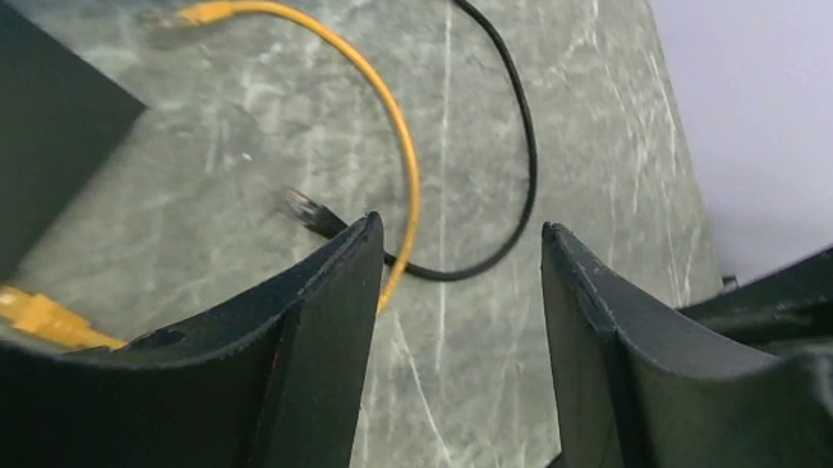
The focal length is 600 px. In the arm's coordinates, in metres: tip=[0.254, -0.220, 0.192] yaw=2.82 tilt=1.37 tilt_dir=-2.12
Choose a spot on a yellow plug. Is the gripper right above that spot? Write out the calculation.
Yellow plug: pixel (35, 316)
Where the gripper would land: (163, 299)
Error right in the image ≈ -0.048 m
Error up in the image ≈ -0.014 m
Image right, in the arm's axes = (cos(yaw), sin(yaw)) = (cos(2.82), sin(2.82)) = (-0.949, 0.316)
Image up, in the arm's axes = (-sin(yaw), cos(yaw)) = (-0.316, -0.949)
Move = error right · image right + error up · image up = -0.048 · (-0.949, 0.316) + (-0.014) · (-0.316, -0.949) = (0.050, -0.002) m
New position = tip + move = (0.254, -0.220) + (0.050, -0.002) = (0.304, -0.222) m
Distance to move = √(0.050² + (-0.002)²) = 0.050 m
Lined up (within 0.02 m)? 0.050 ≥ 0.02, so no
